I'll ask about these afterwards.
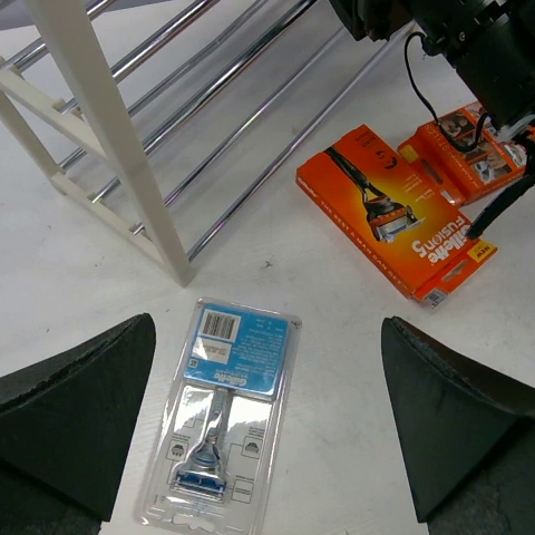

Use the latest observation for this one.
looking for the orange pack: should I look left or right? right
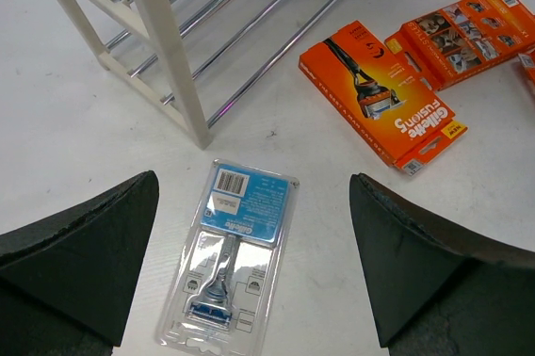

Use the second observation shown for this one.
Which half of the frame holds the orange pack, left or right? right
